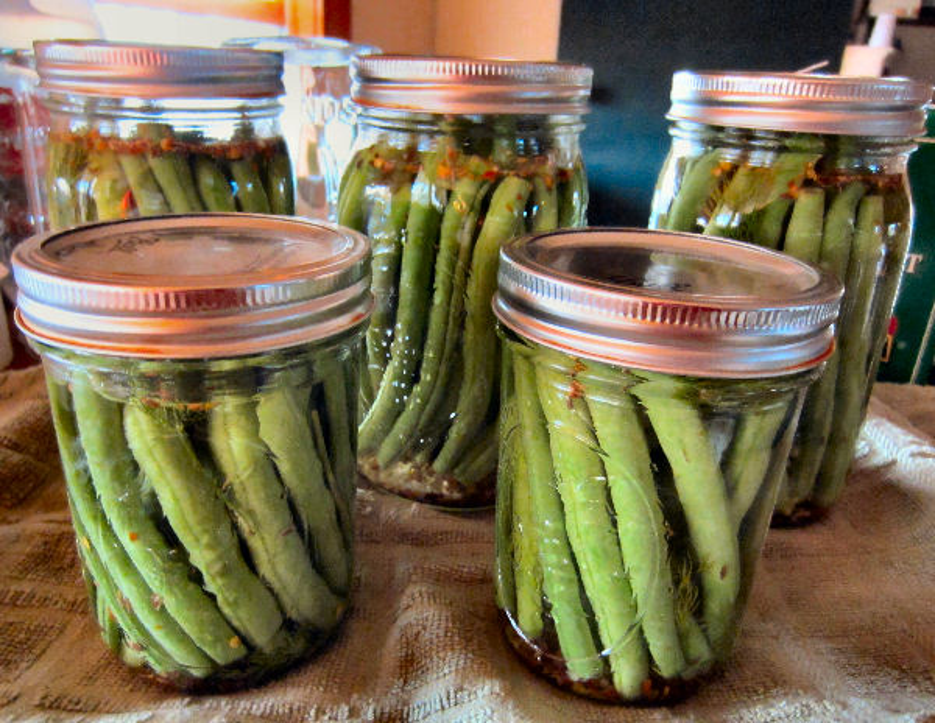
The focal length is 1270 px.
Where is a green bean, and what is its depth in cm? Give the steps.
Location: (592, 530)
Edge pixels: (543, 365), (636, 695)
Size in pixels = sqrt((636 - 543)^2 + (695 - 365)^2) = 343 px
Real size: about 9.3 cm
Distance = focal length * real size / size in pixels = 1270 * 9.3 / 343 = 34.4 cm
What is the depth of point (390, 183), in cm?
41.6
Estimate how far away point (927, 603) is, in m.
0.419
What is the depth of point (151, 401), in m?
0.326
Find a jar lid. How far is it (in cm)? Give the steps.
Location: (194, 285)
Edge pixels: (19, 292), (368, 279)
Size in pixels = sqrt((368 - 19)^2 + (292 - 279)^2) = 349 px
Real size: about 8.9 cm
Distance = focal length * real size / size in pixels = 1270 * 8.9 / 349 = 32.4 cm
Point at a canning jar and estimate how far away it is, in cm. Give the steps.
Location: (206, 429)
Edge pixels: (178, 218), (234, 686)
Size in pixels = sqrt((234 - 178)^2 + (686 - 218)^2) = 471 px
Real size: about 12.6 cm
Distance = focal length * real size / size in pixels = 1270 * 12.6 / 471 = 34.0 cm
